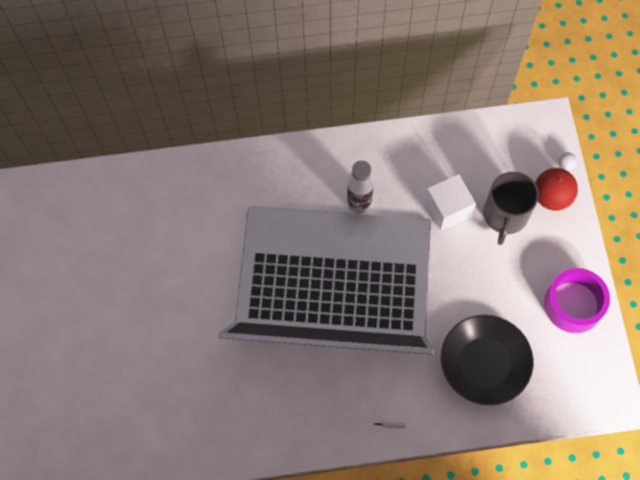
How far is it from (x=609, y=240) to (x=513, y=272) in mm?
875

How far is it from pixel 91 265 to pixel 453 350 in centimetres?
60.4

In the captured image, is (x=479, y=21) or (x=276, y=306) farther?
(x=479, y=21)

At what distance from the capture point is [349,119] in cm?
227.4

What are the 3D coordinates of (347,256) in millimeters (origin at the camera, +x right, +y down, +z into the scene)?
(45, 27, 1696)

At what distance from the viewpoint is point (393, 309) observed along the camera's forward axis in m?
1.663

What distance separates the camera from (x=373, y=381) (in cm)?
163.6

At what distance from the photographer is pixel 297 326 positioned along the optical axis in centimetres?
165.5

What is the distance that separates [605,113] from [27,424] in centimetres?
164.3

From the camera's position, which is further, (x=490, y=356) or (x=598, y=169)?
(x=598, y=169)

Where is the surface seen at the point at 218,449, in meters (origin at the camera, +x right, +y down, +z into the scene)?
(-0.156, 0.323, 1.602)

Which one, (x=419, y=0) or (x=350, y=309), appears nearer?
(x=350, y=309)

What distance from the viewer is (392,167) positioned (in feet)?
5.786

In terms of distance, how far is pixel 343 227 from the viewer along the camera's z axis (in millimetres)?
1714

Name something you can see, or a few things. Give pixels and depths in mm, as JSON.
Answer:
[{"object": "mug", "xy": [511, 200], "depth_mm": 1736}, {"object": "ball", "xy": [567, 161], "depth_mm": 1732}]

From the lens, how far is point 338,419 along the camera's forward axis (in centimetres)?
161.6

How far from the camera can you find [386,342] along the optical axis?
150.1cm

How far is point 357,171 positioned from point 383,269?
0.176 meters
